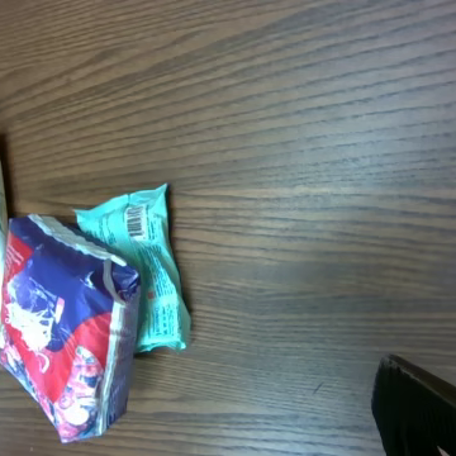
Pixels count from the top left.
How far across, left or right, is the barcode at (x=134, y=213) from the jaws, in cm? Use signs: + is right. -3.0
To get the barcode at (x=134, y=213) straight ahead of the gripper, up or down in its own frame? down
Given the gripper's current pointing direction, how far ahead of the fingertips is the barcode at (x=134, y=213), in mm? 214
